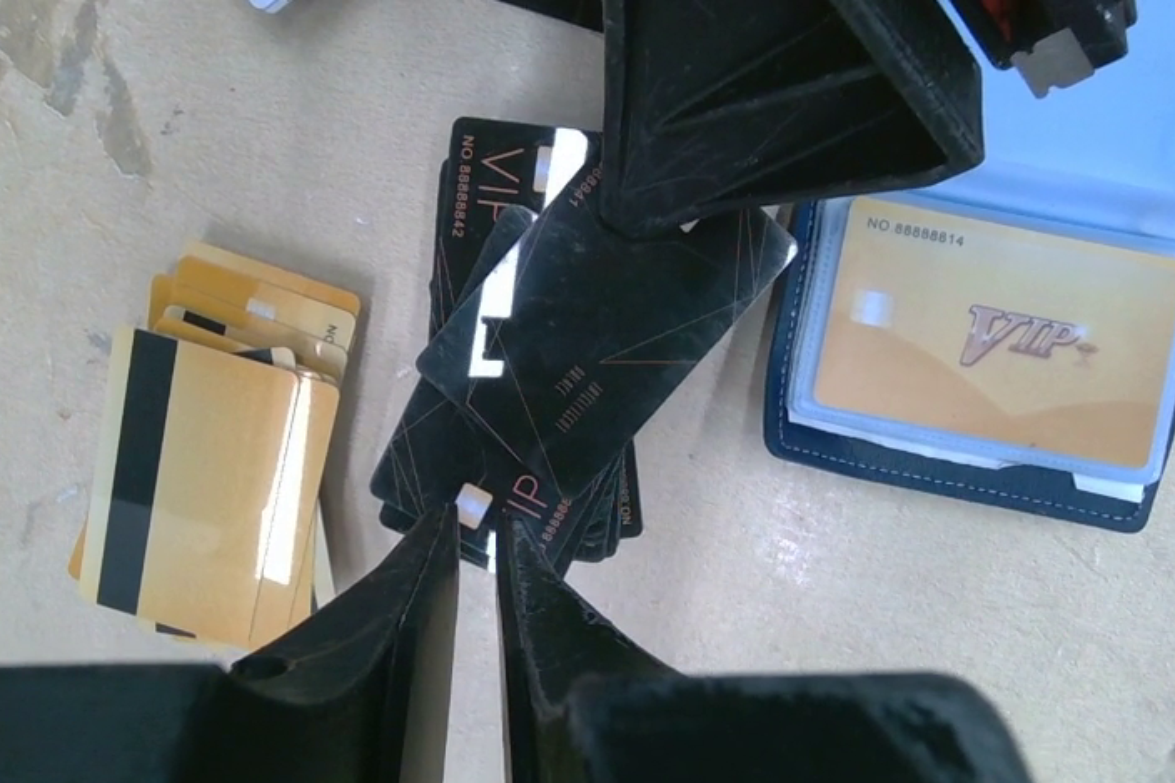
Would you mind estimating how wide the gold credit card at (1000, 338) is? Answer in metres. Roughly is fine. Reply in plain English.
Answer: The real-world width of the gold credit card at (1000, 338) is close to 0.05 metres.
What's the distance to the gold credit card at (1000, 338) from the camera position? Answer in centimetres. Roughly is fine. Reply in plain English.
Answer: The camera sees the gold credit card at (1000, 338) at a depth of 18 centimetres.
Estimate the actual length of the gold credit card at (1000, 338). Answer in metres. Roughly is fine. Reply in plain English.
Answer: Taking its longest dimension, the gold credit card at (1000, 338) measures about 0.09 metres.
